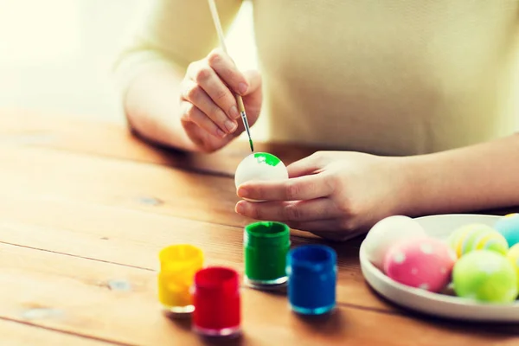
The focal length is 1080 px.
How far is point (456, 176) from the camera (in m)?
0.973
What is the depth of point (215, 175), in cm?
111.8
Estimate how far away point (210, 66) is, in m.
0.997
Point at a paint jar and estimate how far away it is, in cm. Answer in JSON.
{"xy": [178, 277], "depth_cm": 80.8}
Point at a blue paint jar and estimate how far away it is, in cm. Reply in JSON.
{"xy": [311, 278], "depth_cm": 79.8}
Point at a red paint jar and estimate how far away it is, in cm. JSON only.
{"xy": [216, 302], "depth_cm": 77.1}
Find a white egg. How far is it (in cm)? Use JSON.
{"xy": [389, 236], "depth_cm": 84.2}
